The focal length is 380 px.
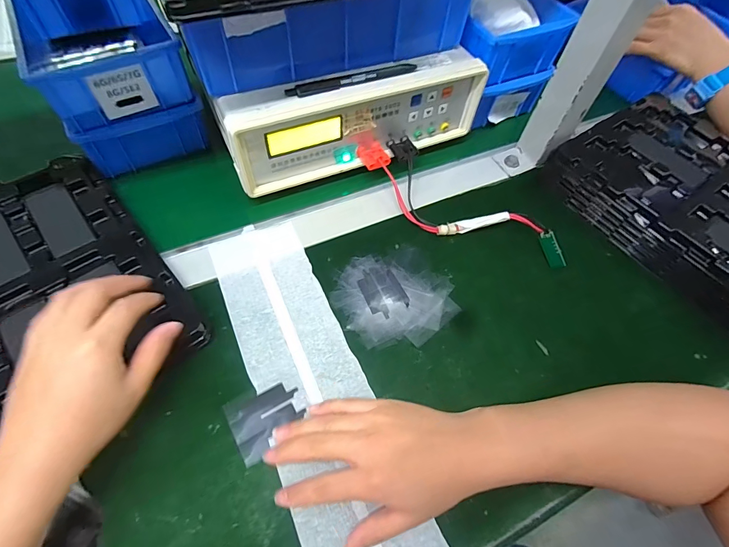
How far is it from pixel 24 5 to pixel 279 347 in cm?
46.3

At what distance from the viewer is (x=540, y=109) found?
1.448 ft

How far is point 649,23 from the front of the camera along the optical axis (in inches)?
19.37

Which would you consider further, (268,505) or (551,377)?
(551,377)

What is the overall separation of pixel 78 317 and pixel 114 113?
9.36 inches

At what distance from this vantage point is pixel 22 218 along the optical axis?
370mm

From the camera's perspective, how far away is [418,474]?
25.0 cm

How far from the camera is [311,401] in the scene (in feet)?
1.030

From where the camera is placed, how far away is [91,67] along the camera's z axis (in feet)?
1.117

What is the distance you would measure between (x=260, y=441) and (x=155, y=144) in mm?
341

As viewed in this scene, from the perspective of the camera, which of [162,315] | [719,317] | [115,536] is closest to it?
[115,536]

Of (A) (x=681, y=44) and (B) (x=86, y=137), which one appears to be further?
(A) (x=681, y=44)

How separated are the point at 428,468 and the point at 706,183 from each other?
437mm

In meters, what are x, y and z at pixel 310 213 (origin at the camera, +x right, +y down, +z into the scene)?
(-0.060, -0.066, 0.419)

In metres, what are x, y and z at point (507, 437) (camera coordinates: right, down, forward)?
(0.099, 0.113, 0.263)

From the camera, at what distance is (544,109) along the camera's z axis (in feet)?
1.431

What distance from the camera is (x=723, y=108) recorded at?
18.75 inches

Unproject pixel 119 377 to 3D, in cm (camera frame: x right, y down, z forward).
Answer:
(-15.8, 6.7, 24.5)

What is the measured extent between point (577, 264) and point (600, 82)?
192 mm

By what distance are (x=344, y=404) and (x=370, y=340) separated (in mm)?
67

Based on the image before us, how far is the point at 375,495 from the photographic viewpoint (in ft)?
0.805

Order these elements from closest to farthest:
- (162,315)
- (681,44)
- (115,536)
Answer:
(115,536) < (162,315) < (681,44)

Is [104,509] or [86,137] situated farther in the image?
[86,137]
